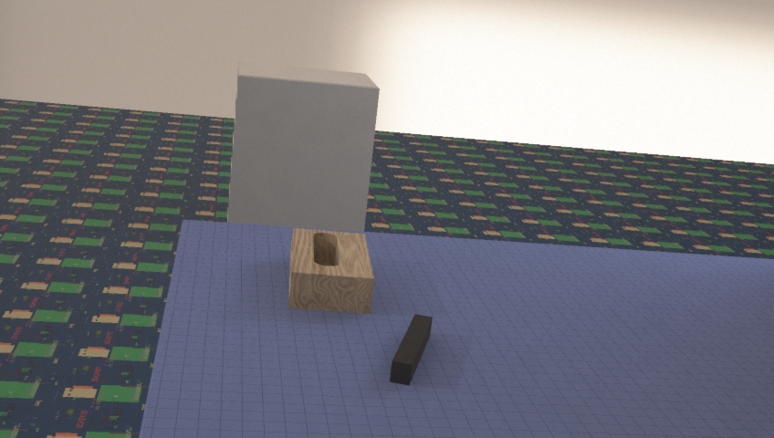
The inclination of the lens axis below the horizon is 15 deg.
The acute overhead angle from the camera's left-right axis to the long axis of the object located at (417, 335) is 79 deg.
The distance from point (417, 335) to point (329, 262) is 273 mm.
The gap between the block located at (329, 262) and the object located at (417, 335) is 61 mm.
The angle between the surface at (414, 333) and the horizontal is 0 deg.
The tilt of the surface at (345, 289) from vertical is 0 deg.
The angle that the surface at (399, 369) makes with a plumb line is 0 deg.
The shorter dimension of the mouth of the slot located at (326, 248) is 29 mm.
